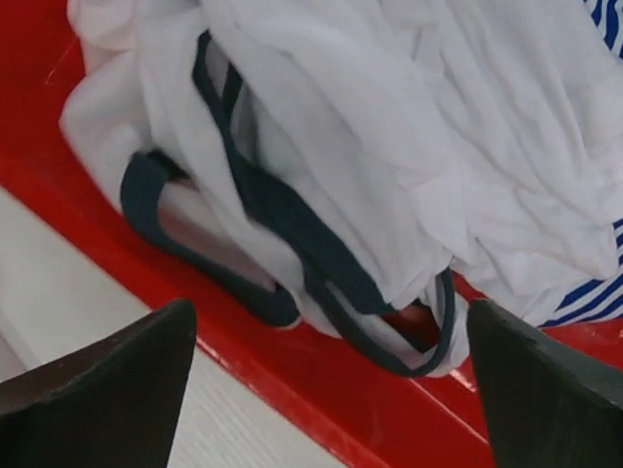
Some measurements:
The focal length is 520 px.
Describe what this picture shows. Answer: Two dark gripper fingers reach over a red container holding crumpled white fabric with dark trim and some blue-and-white striped fabric.
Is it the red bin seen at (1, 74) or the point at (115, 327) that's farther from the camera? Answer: The point at (115, 327).
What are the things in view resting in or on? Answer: They are in a red container that sits beside a pale, whitish surface.
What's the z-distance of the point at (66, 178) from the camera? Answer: About 0.218 m.
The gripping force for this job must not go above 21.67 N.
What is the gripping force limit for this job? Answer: 21.67 N
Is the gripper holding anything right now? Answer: The gripper's fingers are open and do not appear to be holding anything.
